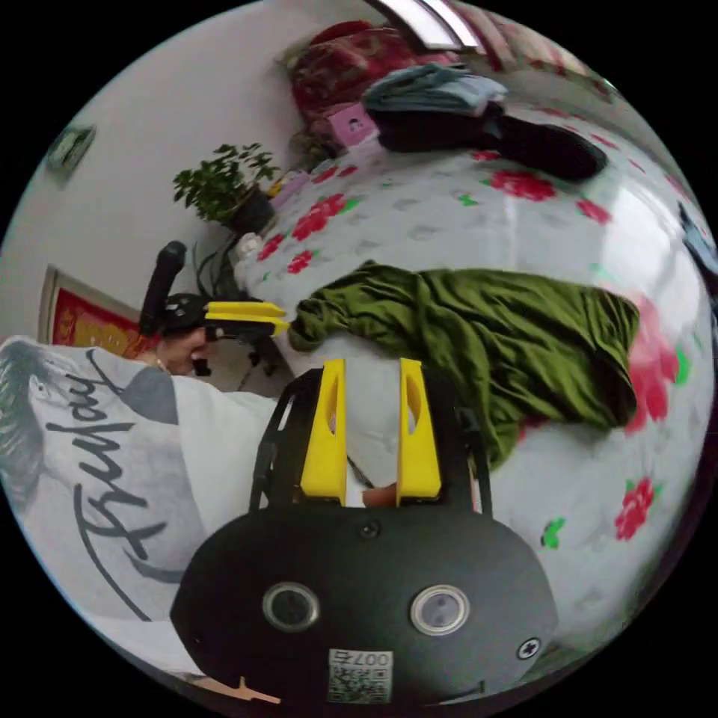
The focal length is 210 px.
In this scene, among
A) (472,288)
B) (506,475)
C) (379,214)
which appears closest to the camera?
(506,475)

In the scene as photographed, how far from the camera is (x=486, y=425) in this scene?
220 millimetres

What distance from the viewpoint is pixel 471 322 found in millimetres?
283

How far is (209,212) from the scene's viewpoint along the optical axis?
67.1cm

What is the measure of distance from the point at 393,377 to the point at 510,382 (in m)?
0.179

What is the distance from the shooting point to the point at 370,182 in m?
0.610

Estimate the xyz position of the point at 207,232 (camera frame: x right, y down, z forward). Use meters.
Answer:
(-1.106, -0.996, 1.138)

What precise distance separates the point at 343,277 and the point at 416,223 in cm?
22.8

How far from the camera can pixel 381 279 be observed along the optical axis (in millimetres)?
407

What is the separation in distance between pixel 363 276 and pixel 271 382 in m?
1.734

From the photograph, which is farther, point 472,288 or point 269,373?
point 269,373

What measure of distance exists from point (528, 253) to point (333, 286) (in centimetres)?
41.7

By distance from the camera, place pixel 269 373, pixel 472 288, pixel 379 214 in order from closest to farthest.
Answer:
pixel 472 288 → pixel 379 214 → pixel 269 373

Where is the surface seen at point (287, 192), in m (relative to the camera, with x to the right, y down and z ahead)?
(-0.424, -1.072, 0.996)

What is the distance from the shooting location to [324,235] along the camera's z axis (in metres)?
0.609

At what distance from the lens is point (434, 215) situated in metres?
0.414

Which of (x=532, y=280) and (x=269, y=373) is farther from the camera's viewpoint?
(x=269, y=373)

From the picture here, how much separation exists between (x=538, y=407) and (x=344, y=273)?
1.573 feet

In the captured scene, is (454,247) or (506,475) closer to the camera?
(506,475)

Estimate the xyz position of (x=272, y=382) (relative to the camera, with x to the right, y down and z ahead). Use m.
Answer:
(-0.795, 0.152, 1.905)

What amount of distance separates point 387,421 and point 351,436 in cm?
6.8

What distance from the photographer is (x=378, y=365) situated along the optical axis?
0.365 meters

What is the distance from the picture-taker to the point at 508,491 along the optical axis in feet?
0.670
